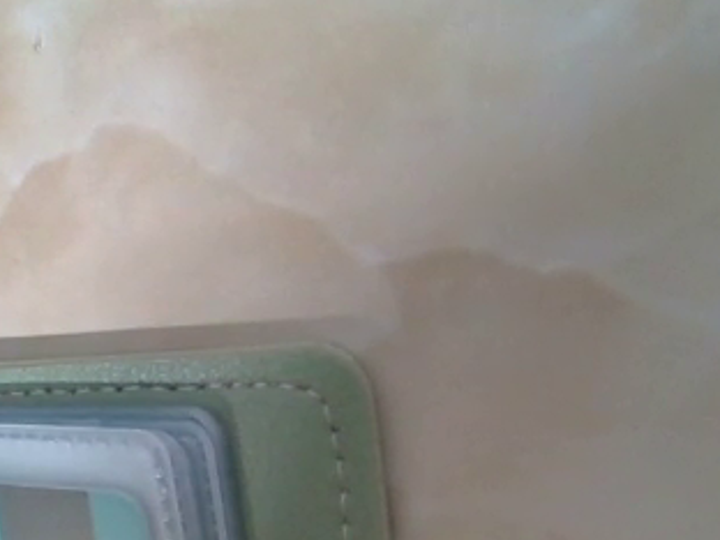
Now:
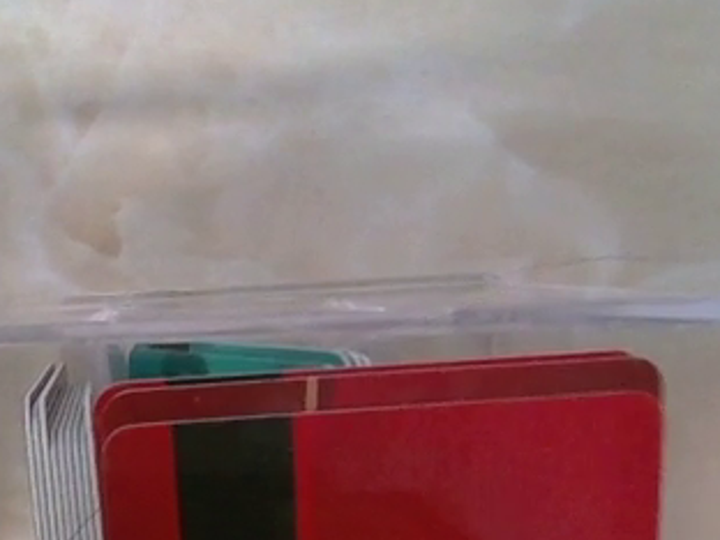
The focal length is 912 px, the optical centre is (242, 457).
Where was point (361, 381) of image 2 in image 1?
moved
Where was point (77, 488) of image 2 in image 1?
moved
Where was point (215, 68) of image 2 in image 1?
out of view
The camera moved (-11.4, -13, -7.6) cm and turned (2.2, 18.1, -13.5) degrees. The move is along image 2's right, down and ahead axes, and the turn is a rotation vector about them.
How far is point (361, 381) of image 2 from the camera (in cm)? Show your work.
In image 1: it moved, so can't triangulate
Depth by eye ≈ 9.2 cm
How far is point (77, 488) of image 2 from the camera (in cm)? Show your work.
In image 1: it moved, so can't triangulate
Depth by eye ≈ 10.0 cm
